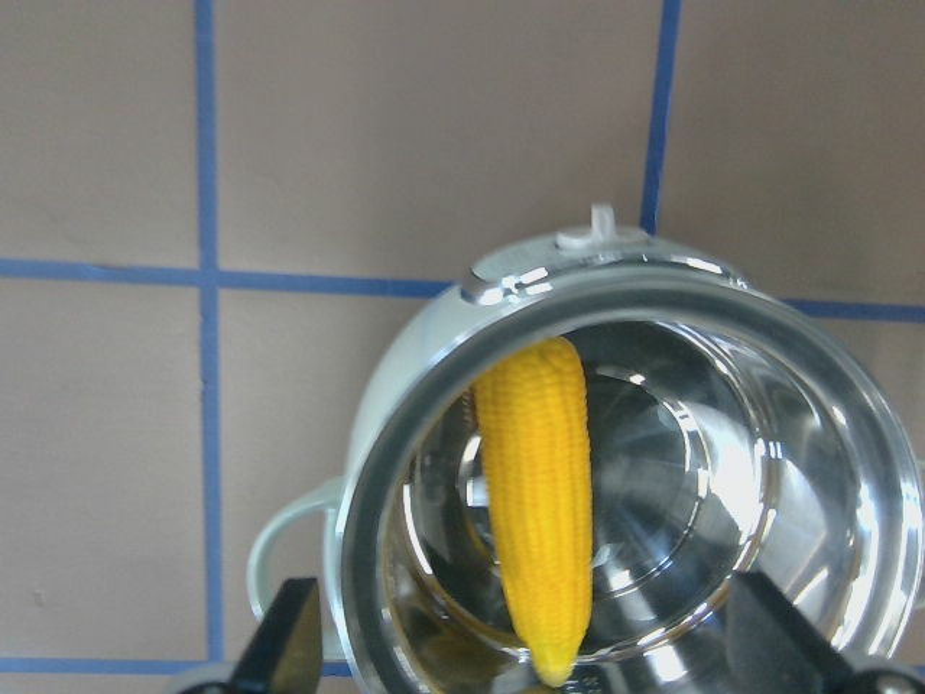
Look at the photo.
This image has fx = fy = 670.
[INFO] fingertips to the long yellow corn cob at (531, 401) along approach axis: 135 millimetres
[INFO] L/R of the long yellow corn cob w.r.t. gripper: right
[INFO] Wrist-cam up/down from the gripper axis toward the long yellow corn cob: up
